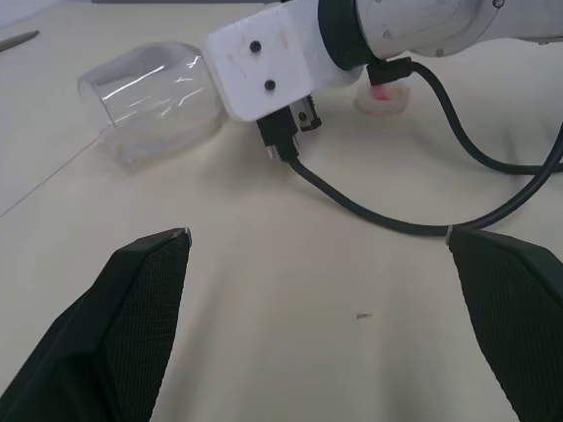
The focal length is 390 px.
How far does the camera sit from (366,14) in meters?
0.182

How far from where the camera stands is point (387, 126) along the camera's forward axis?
27.2 centimetres

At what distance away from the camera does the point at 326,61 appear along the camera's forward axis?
0.652 feet

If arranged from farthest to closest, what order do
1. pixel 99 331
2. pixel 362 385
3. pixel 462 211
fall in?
pixel 462 211, pixel 362 385, pixel 99 331

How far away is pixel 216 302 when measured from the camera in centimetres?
17.9

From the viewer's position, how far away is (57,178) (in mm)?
268

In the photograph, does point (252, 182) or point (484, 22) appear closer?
point (484, 22)

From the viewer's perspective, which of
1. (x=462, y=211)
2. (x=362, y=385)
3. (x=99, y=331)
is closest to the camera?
(x=99, y=331)

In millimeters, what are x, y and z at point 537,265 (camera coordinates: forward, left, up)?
(70, -47, -10)

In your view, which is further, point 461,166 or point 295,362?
point 461,166

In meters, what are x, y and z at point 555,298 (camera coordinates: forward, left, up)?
(0.063, -0.046, -0.015)

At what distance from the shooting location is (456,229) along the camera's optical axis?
9.9cm

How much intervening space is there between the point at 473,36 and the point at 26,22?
69.7 centimetres

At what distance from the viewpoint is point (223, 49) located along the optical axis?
18.1 centimetres

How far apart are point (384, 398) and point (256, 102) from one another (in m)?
0.141

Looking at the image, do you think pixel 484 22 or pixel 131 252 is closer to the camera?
pixel 131 252

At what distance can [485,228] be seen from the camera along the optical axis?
0.641 feet

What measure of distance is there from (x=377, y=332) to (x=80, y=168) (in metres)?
0.228

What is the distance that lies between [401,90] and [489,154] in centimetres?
9.2

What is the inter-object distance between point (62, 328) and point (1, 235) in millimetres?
210

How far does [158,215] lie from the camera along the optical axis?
23.0 cm

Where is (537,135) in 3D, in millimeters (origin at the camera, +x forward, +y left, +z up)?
(242, -164, 49)
